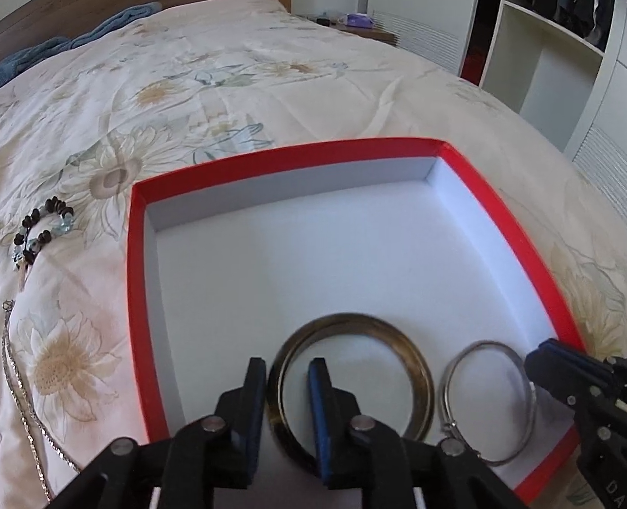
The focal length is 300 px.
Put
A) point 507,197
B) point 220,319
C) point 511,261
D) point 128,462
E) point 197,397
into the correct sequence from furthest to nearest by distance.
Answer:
point 507,197
point 511,261
point 220,319
point 197,397
point 128,462

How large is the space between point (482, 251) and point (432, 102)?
21.5 cm

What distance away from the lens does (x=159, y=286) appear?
13.8 centimetres

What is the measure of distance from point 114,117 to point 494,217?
1.315 ft

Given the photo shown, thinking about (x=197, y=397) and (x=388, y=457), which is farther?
(x=197, y=397)

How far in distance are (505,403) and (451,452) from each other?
9.8 centimetres

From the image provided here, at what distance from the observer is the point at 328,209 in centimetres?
18.3

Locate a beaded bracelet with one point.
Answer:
(44, 231)

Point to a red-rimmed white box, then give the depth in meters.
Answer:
(136,272), 0.110 meters

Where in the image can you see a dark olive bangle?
(418, 365)

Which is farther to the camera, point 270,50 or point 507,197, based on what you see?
point 270,50

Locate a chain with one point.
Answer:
[19,389]

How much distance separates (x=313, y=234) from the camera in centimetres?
17.1

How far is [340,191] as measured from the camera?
0.19 meters

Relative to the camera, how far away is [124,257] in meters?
0.16

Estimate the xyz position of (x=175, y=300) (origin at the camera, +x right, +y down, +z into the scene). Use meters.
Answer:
(-0.069, 0.022, 0.137)

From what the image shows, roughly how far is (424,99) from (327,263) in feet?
0.88

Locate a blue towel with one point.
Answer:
(48,54)

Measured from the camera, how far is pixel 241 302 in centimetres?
14.2

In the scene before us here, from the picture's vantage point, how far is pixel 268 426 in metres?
0.11

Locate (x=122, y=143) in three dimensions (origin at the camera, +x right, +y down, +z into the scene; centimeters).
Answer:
(-17.9, -11.3, 23.2)

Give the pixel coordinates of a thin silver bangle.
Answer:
(452,375)

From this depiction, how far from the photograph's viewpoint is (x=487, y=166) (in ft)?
0.77
